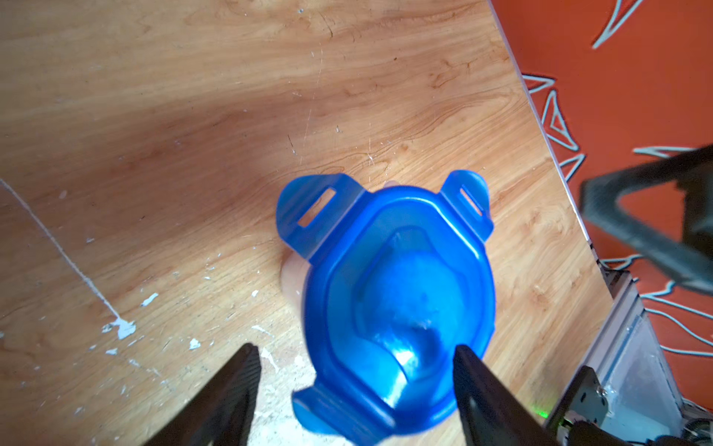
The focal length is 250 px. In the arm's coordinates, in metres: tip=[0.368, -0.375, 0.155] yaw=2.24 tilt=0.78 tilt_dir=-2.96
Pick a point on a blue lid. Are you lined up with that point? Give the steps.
Blue lid: pixel (399, 290)
Spot straight below the gripper: (360, 357)
Gap right in the picture: about 0.012 m
Gap up in the picture: about 0.023 m
Picture right, in the arm's axes = (cos(yaw), sin(yaw)) = (cos(2.24), sin(2.24)) = (-0.620, 0.784)
Picture up, in the arm's axes = (-sin(yaw), cos(yaw)) = (-0.784, -0.620)
Move = gap right * picture right + gap up * picture up = 0.012 * (-0.620, 0.784) + 0.023 * (-0.784, -0.620) = (-0.025, -0.005) m
Target = tip + move = (0.368, -0.375) + (-0.025, -0.005) = (0.343, -0.380) m
Distance to move = sqrt((-0.025)^2 + (-0.005)^2) = 0.025 m
Lined up (within 0.02 m)? 0.025 >= 0.02, so no
